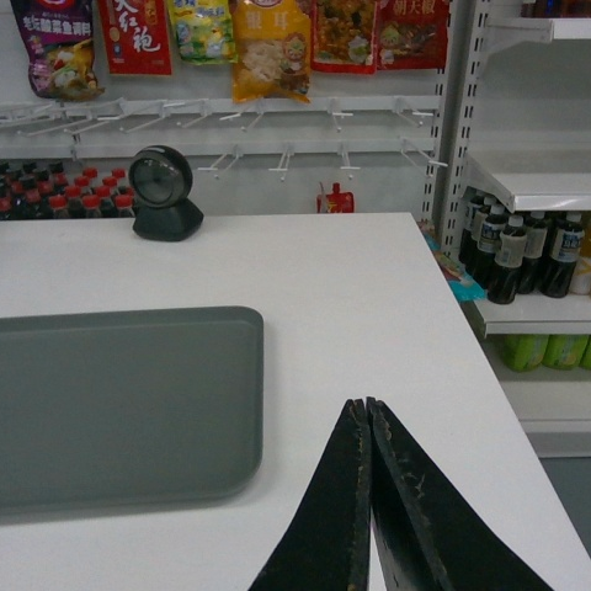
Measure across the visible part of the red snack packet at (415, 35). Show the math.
True span ~ 14.8 cm
Opposite edges: (377, 35), (447, 35)
Span in pixels = 447 - 377 = 70 px
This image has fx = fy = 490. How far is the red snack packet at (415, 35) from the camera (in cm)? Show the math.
Distance from the camera = focal length * true span / span in pixels = 490 * 14.8 / 70 = 103.6 cm
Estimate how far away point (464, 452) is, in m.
0.406
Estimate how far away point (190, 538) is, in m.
0.338
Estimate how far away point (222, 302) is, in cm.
60.2
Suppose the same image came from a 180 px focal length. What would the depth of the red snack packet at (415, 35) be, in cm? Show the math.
Distance from the camera = focal length * true span / span in pixels = 180 * 14.8 / 70 = 38.1 cm
